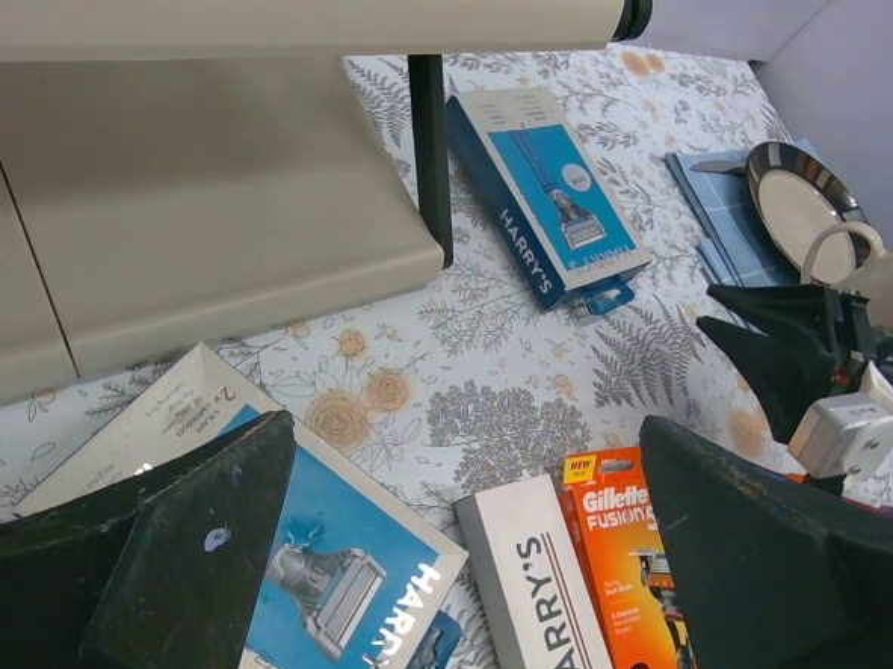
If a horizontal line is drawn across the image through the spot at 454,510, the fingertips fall above it.
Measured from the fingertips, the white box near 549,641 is 0.237 m away.
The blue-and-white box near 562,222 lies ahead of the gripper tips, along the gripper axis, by 0.305 m.
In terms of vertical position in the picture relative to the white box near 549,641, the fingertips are further up.
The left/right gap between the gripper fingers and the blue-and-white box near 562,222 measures 0.073 m right.
